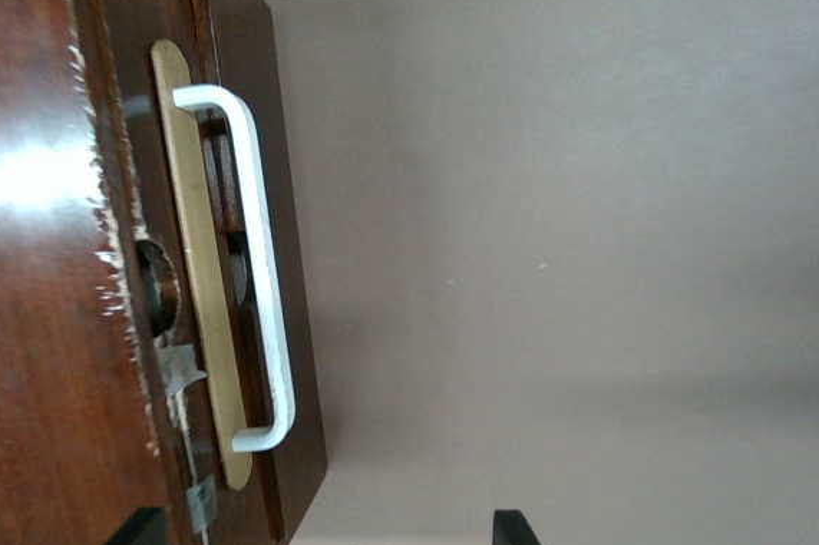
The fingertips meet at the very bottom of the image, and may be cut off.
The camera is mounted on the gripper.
Side offset from my fingertips to the handle @ (192, 98) in centimeters? Roughly is fine. Write numbers in words.
Six centimetres left.
Find the gripper-frame vertical offset from the pointing axis to the handle @ (192, 98). In centimeters, please. Roughly is fine. Write numbers in words.
Fifteen centimetres up.
How far into the scene is the handle @ (192, 98), counting from the camera in centimeters? Roughly is fine. Write numbers in words.
Twenty-four centimetres.
